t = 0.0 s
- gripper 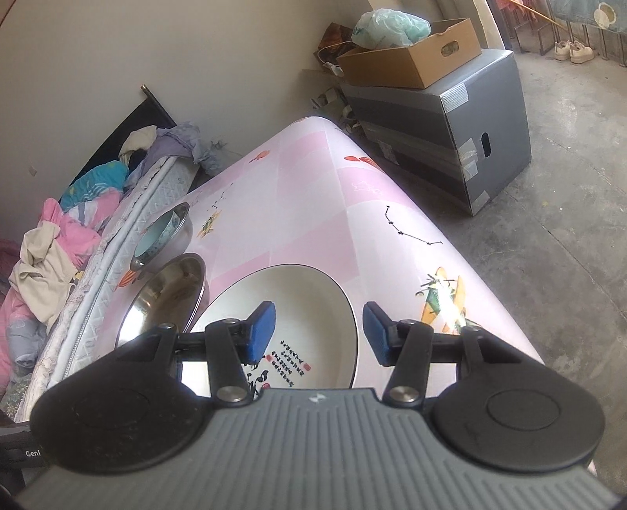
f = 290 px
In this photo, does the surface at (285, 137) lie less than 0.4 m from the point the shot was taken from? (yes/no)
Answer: No.
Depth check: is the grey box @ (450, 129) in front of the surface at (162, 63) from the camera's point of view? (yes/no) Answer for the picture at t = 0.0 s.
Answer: Yes.
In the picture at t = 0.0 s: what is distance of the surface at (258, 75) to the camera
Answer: Around 1.68 m.
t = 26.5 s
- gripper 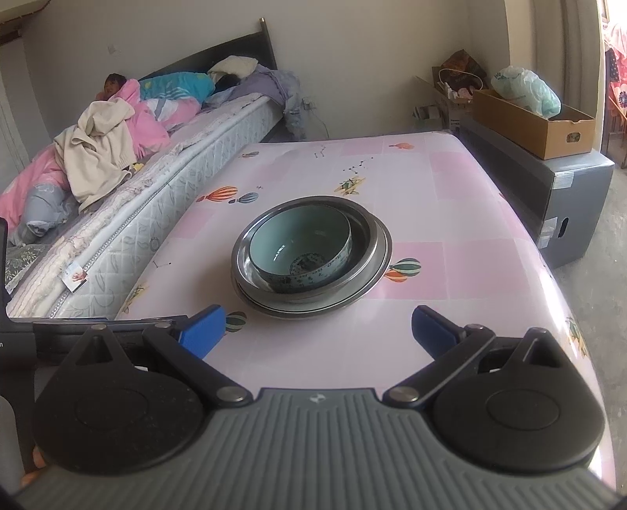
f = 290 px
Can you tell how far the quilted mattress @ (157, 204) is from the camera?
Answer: Around 0.80 m.
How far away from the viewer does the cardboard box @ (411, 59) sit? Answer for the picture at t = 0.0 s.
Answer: Around 0.58 m.
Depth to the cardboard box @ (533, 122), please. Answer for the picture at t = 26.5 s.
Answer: Around 0.61 m.
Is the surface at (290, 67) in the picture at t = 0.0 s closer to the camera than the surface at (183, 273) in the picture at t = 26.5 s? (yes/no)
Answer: No.
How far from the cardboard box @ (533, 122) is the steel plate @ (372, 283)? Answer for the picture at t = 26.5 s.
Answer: Around 0.74 m.
